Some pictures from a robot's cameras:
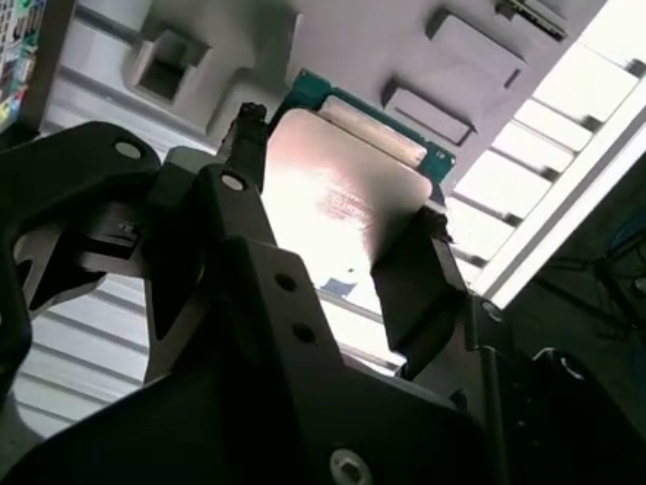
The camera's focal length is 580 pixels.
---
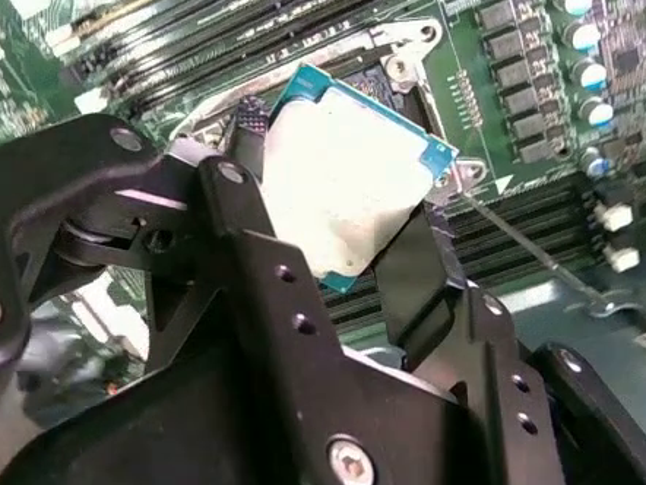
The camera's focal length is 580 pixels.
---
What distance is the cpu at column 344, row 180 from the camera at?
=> Close to 14.4 centimetres.
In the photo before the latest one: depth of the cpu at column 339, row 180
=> About 14.4 centimetres from the camera.
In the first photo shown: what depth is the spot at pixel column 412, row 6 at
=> 32.2 centimetres or so.
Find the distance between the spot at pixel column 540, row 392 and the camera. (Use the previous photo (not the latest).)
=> Maybe 9.8 centimetres.
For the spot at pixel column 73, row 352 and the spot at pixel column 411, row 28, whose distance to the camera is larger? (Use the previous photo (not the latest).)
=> The spot at pixel column 73, row 352 sits farther back.
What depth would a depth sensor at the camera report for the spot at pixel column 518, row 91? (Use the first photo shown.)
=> Its depth is about 34.8 centimetres.
